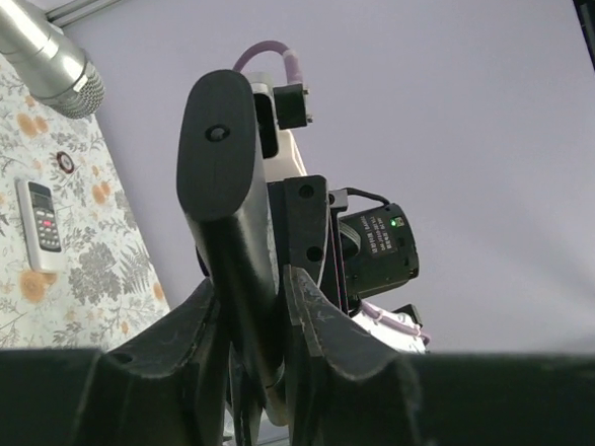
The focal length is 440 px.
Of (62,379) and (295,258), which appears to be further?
(295,258)

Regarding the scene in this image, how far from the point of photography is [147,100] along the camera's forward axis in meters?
0.90

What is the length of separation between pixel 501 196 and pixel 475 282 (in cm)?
18.1

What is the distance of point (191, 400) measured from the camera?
2.86 inches

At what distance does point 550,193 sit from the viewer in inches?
34.80

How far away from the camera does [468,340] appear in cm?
93.0

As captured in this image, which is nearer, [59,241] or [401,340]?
[401,340]

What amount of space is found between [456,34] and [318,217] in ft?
2.62

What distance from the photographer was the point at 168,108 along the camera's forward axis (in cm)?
90.3

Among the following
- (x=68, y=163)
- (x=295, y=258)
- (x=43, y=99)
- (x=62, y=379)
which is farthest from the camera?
(x=68, y=163)

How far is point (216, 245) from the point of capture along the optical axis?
0.09 m

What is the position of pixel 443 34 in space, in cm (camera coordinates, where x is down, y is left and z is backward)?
(-36.5, -28.1, -85.8)

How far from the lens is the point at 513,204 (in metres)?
0.89

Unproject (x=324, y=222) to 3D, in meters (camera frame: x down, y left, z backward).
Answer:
(0.000, -0.012, -0.208)

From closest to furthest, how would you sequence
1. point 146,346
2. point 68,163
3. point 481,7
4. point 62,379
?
point 62,379 < point 146,346 < point 68,163 < point 481,7

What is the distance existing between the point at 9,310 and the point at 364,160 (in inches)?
26.21

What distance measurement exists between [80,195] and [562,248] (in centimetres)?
92.1

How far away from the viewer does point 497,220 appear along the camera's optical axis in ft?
2.94

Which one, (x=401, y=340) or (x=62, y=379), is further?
(x=401, y=340)

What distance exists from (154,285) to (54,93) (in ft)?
2.17

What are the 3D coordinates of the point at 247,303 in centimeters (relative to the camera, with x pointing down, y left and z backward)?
(1.9, 1.2, -10.1)

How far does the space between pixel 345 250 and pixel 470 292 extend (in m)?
0.71

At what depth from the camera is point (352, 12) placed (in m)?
0.86
